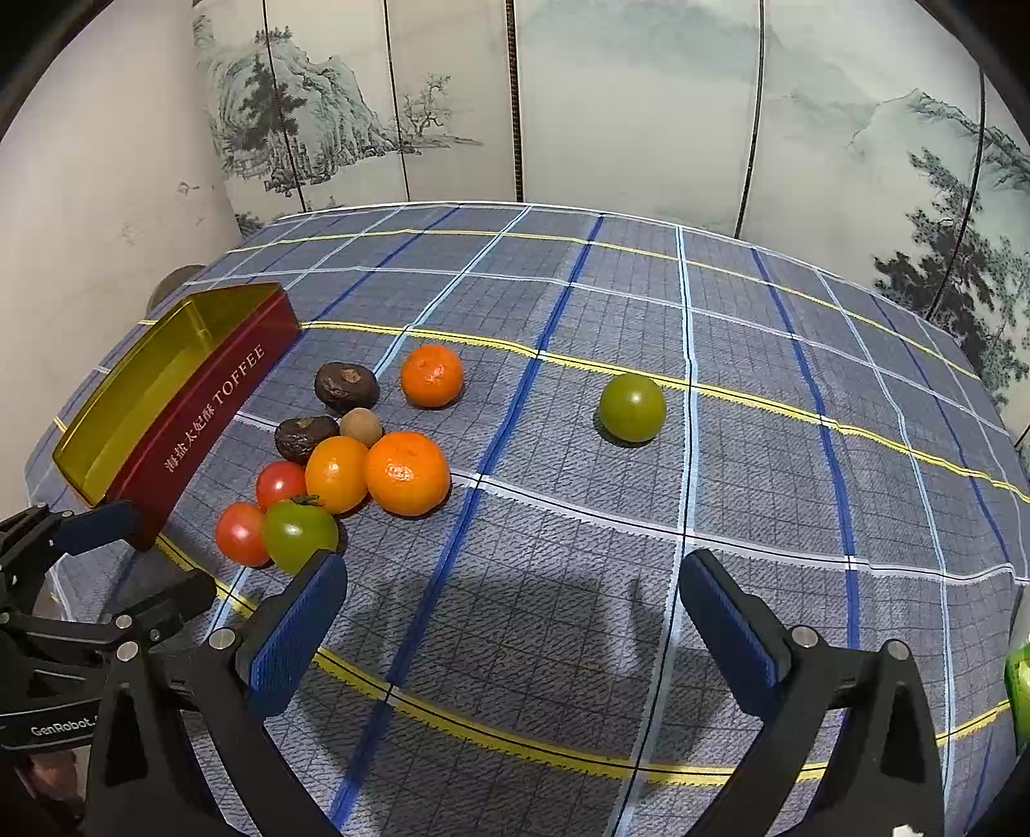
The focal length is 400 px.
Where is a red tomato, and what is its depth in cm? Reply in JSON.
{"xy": [237, 530], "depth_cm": 15.3}
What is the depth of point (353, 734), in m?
0.117
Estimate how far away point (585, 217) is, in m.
0.453
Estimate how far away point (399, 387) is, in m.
0.250
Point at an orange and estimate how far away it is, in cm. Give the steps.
Position in the image: (405, 466)
Edges: (408, 431), (408, 516)
Size in pixels = 516 - 431 = 85 px
Actual size ~ 3.9 cm
Distance from the camera = focal length * actual size / size in pixels = 400 * 3.9 / 85 = 18.4 cm
